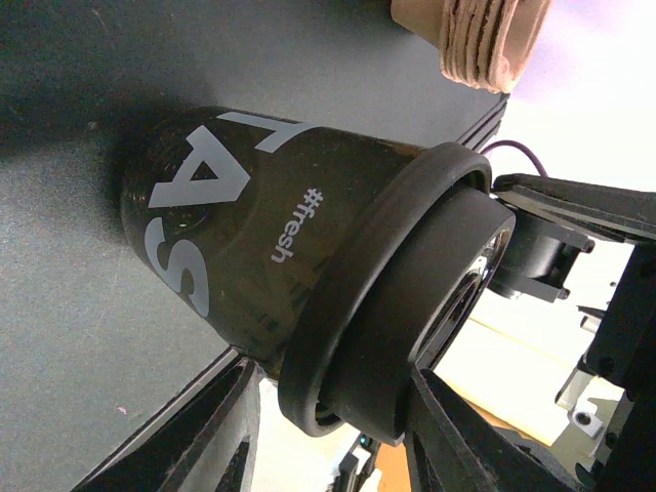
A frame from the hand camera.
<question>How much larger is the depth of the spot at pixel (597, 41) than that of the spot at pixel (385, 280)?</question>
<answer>17.1 inches</answer>
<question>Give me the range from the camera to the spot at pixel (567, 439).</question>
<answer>31.1 inches</answer>
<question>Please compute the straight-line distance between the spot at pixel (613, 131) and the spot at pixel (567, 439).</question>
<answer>23.4 inches</answer>
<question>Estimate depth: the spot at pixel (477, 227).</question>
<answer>3.4 inches</answer>
